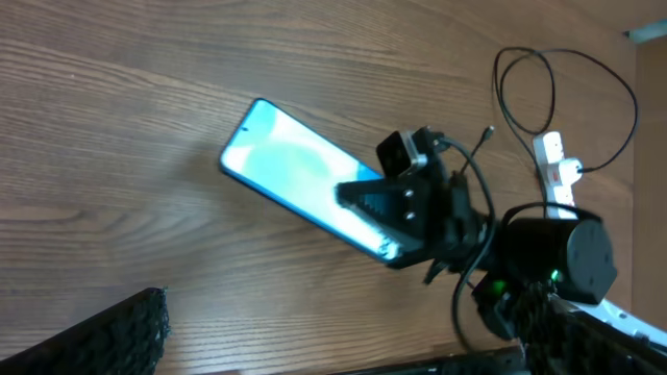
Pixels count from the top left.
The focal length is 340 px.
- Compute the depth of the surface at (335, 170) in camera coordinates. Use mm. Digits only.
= 274
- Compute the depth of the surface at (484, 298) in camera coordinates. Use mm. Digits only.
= 334
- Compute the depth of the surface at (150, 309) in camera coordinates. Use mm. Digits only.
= 82
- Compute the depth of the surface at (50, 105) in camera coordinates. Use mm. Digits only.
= 343
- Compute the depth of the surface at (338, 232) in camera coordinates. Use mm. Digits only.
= 259
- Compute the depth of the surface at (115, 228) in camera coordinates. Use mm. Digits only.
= 364
